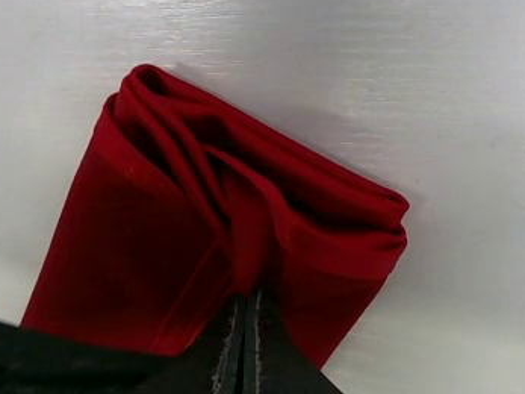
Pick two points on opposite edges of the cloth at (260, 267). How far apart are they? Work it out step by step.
Actual span ≈ 8.4 cm
Opposite edges: (71, 188), (363, 310)
Span in the image = √((363 - 71)² + (310 - 188)²) = 316 px
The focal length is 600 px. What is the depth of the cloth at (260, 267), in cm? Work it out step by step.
Depth = focal length · actual span / span in the image = 600 · 8.4 / 316 = 15.9 cm
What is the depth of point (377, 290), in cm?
15.2
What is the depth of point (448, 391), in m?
0.167
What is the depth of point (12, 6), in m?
0.168
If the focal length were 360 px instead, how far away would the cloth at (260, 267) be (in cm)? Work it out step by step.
Depth = focal length · actual span / span in the image = 360 · 8.4 / 316 = 9.6 cm
